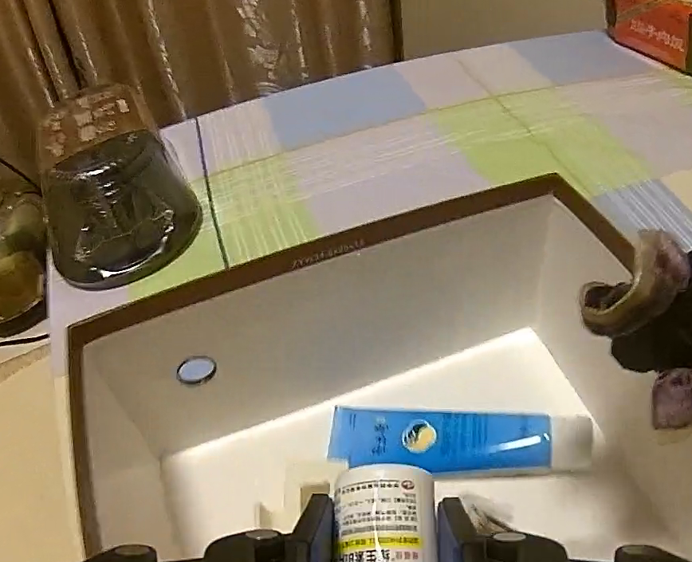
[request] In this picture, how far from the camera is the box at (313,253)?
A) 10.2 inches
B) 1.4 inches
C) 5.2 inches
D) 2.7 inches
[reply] A
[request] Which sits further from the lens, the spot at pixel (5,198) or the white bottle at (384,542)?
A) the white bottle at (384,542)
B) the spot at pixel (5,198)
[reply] B
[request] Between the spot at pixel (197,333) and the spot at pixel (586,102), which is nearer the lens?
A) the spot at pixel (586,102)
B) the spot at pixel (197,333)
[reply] B
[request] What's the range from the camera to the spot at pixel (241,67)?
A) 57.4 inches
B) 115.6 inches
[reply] A
